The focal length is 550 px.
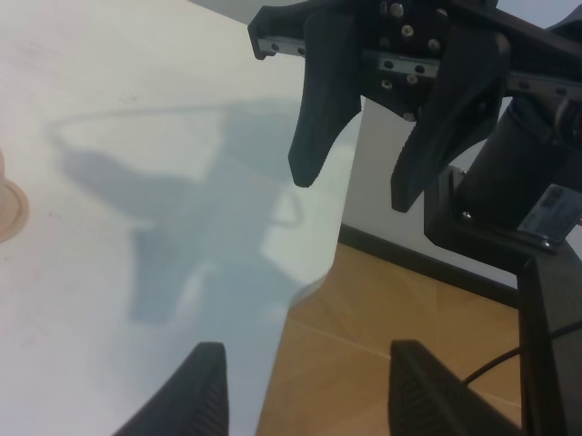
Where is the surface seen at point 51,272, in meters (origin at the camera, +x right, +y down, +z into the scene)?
(-0.154, 0.037, 0.359)

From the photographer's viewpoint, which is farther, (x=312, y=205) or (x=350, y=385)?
(x=350, y=385)

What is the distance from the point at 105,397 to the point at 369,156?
110.5 cm

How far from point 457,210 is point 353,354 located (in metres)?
1.047

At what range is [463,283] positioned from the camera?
1646 millimetres

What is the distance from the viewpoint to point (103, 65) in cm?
54.9

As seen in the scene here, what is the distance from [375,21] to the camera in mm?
235

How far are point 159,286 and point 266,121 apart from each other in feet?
0.824

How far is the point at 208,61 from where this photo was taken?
62.0cm

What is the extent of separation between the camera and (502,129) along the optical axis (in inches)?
13.41

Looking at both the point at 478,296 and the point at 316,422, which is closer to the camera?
the point at 316,422

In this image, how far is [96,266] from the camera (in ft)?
1.225

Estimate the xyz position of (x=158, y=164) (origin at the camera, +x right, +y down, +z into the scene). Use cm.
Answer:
(-11.1, -4.3, 47.0)

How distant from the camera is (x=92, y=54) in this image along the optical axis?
0.558m

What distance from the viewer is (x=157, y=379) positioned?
1.079 feet

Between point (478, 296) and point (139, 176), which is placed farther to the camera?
point (478, 296)

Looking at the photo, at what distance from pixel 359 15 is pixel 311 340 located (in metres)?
1.187

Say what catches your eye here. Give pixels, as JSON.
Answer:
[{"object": "tan saucer", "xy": [7, 212]}]
